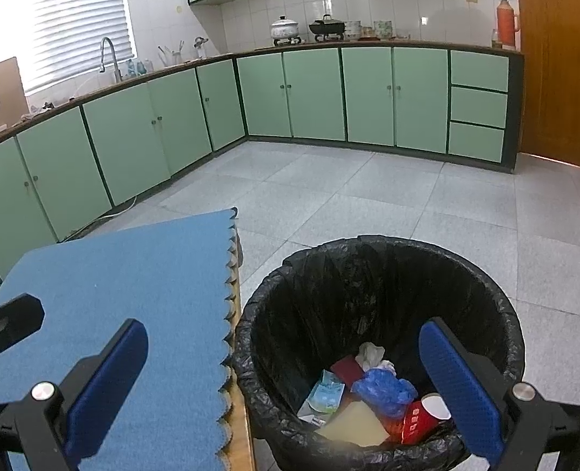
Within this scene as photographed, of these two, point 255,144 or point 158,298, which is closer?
point 158,298

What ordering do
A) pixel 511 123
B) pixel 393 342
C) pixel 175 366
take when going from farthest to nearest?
pixel 511 123 → pixel 393 342 → pixel 175 366

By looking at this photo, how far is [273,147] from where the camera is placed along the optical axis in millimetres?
2484

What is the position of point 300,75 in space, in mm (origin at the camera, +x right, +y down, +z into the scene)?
(75, -1127, 2147)

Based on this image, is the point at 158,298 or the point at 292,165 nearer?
the point at 158,298

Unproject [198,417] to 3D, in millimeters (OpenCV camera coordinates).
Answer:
(-92, 185, 292)

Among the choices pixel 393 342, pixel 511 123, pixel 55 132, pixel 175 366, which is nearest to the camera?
pixel 175 366

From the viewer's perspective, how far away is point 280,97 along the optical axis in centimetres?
232.7

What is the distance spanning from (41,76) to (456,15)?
2.866 m

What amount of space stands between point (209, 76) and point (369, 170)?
1.353 m

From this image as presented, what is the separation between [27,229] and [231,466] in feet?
5.791

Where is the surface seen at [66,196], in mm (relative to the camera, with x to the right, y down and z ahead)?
(-1248, -215, 1539)

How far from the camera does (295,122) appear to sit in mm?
2387

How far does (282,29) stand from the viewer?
2.192 m

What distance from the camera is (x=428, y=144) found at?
75.80 inches

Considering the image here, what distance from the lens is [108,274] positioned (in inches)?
20.32

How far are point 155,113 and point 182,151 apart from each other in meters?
0.352

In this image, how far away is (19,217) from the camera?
4.310 ft

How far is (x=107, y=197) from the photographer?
5.818ft

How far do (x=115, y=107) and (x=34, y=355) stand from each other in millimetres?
1719

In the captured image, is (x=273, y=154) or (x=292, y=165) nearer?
(x=292, y=165)

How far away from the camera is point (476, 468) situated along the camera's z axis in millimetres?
520

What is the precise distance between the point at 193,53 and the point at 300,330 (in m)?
2.841
